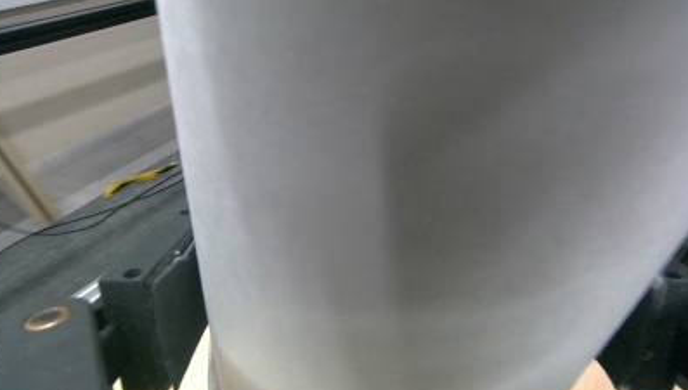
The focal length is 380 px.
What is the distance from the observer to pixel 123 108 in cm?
142.8

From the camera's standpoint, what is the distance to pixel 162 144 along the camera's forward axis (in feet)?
5.733

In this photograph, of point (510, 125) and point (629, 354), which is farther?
point (629, 354)

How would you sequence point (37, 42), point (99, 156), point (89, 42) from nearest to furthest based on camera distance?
point (37, 42) → point (89, 42) → point (99, 156)

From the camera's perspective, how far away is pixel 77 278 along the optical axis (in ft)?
3.883

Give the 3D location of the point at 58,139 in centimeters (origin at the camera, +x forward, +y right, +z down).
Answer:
(126.0, -97.2, -18.9)

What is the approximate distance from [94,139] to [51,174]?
249mm

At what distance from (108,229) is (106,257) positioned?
0.129 m

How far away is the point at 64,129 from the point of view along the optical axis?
1.271 m

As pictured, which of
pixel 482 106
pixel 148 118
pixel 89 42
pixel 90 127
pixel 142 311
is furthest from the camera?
pixel 148 118

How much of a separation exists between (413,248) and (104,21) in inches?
40.85

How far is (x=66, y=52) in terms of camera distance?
1.183m

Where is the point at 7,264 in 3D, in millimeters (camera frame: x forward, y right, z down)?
(1191, -1079, 222)

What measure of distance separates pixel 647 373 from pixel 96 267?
1452 millimetres

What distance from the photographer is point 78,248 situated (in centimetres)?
126.1

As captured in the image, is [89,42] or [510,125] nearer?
[510,125]

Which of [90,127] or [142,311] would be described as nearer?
[142,311]

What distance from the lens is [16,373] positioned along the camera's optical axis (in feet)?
0.161

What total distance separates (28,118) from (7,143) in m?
0.094

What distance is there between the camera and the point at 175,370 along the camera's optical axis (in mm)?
75

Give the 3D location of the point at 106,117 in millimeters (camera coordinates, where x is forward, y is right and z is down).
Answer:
(1382, -882, -290)

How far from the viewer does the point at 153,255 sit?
7.1 centimetres

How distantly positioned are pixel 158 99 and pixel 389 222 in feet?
5.720
